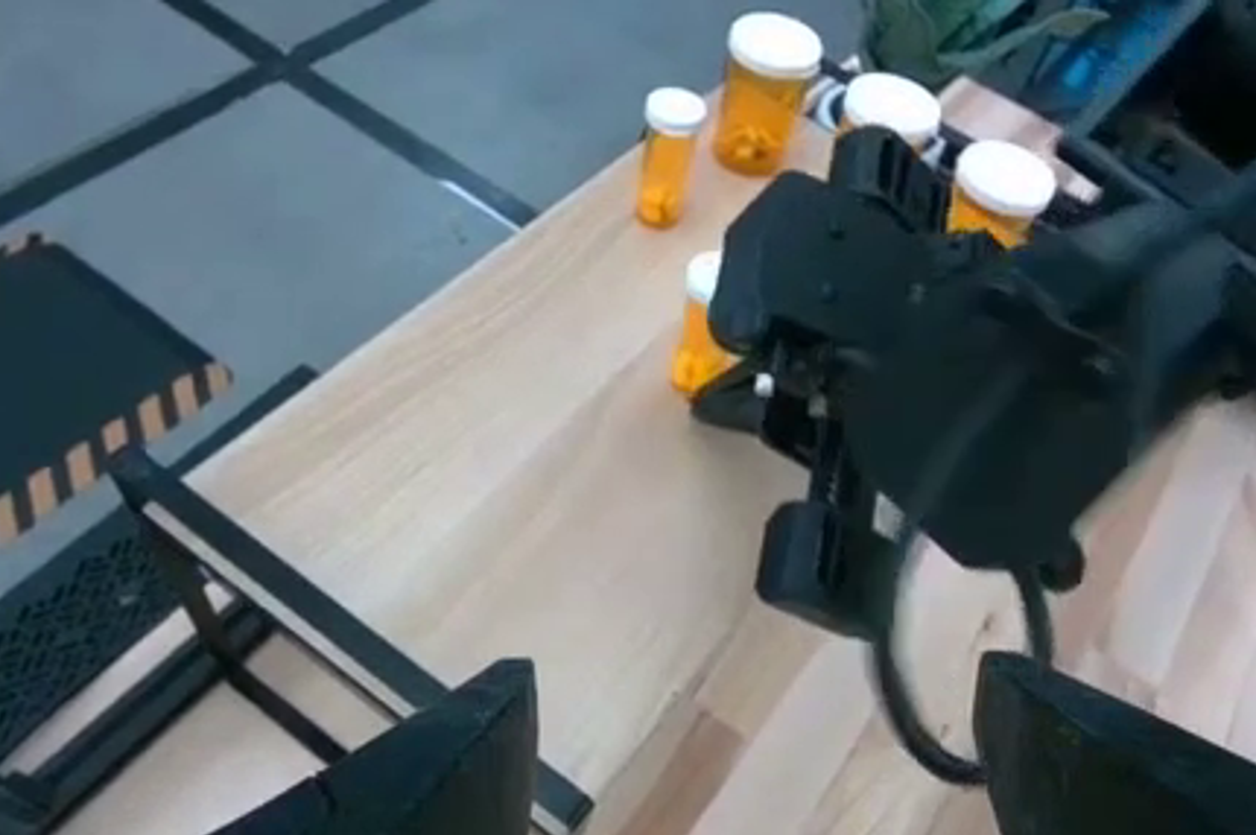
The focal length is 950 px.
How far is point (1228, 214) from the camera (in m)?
0.19
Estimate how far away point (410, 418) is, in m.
0.38
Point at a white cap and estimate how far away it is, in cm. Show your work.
Position in the image: (772, 59)
Edge pixels: (728, 45), (822, 45)
Size in pixels = 822 - 728 = 94 px
True size ≈ 4.7 cm
Distance = focal length * true size / size in pixels = 950 * 4.7 / 94 = 47.5 cm
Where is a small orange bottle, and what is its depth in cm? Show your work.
Position in the image: (676, 106)
Edge pixels: (665, 227), (678, 88)
Size in pixels = sqrt((678 - 665)^2 + (227 - 88)^2) = 140 px
True size ≈ 6.5 cm
Distance = focal length * true size / size in pixels = 950 * 6.5 / 140 = 44.1 cm
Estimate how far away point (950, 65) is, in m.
0.60
